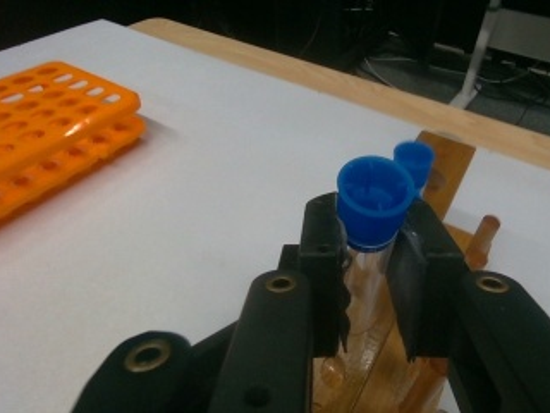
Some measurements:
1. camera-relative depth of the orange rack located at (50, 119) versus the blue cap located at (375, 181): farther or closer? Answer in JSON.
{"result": "farther"}
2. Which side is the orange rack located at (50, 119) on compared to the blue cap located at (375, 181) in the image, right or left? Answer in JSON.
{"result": "left"}
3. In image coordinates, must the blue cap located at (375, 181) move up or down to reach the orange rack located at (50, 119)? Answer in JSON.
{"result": "up"}
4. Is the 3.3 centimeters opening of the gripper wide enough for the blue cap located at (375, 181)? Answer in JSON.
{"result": true}
